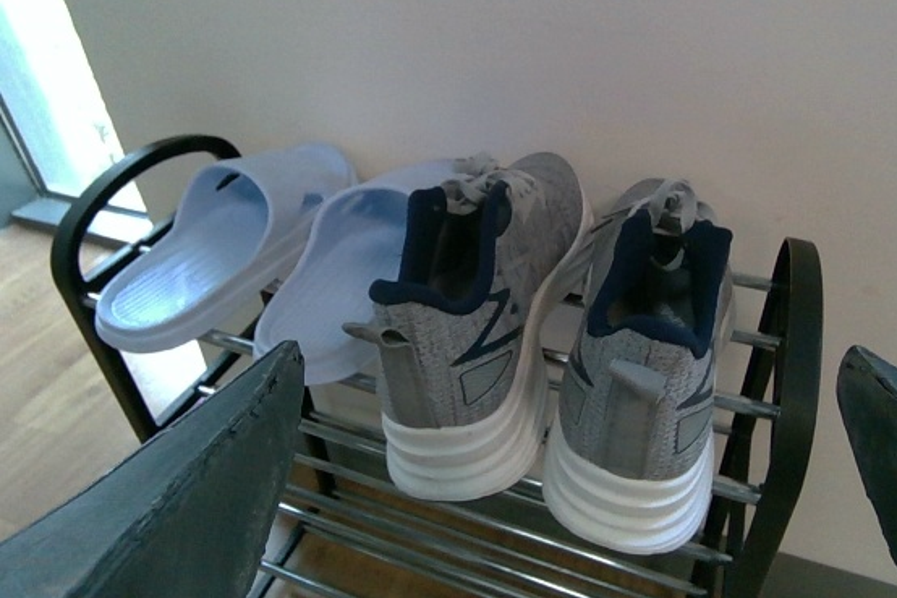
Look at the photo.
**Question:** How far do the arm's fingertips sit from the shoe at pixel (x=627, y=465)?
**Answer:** 190 mm

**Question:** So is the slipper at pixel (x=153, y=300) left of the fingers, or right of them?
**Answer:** left

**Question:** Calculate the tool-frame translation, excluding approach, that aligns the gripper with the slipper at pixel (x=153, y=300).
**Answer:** 250 mm left, 188 mm down

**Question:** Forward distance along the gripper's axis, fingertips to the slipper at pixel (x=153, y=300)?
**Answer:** 261 mm

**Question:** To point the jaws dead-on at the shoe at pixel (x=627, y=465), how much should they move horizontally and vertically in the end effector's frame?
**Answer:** 37 mm right, 154 mm down

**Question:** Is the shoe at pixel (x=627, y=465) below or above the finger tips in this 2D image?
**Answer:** below

